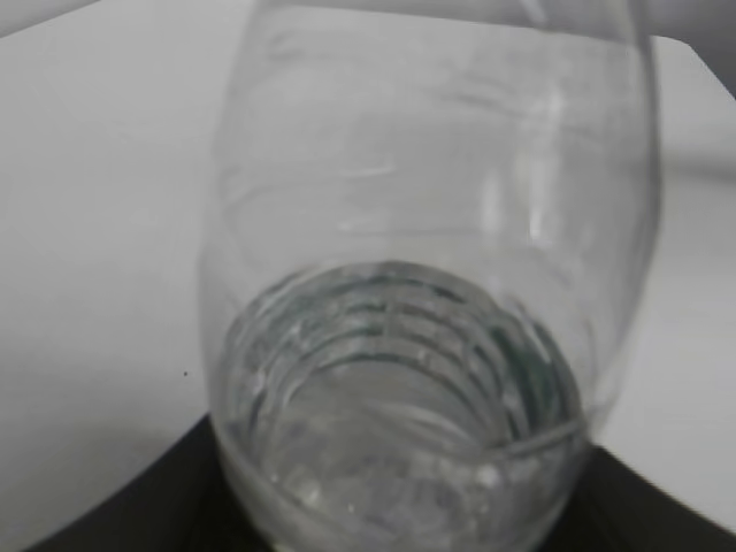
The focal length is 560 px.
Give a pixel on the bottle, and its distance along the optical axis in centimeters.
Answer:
[426, 288], 23.9 centimeters

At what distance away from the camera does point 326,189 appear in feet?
0.98

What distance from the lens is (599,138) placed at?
0.37 m

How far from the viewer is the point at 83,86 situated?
40.0 cm

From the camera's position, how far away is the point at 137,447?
0.17 m

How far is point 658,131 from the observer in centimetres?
38.1

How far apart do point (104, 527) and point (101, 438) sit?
0.12 meters

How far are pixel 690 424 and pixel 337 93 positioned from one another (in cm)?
27.8

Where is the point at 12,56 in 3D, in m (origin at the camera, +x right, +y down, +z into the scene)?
(-0.274, -0.154, 0.439)

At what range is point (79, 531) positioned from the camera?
7.0 cm

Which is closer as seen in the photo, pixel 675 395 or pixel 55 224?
pixel 675 395

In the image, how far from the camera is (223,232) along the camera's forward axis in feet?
0.88

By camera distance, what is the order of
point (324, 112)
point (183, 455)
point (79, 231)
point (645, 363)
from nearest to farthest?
point (183, 455), point (645, 363), point (79, 231), point (324, 112)

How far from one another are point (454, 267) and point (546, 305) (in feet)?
0.14

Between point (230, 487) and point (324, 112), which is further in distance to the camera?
point (324, 112)

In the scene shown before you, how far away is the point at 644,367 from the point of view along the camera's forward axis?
0.21 m

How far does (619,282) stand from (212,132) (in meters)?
0.25

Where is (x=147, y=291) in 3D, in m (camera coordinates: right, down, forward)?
(-0.090, 0.014, 0.233)
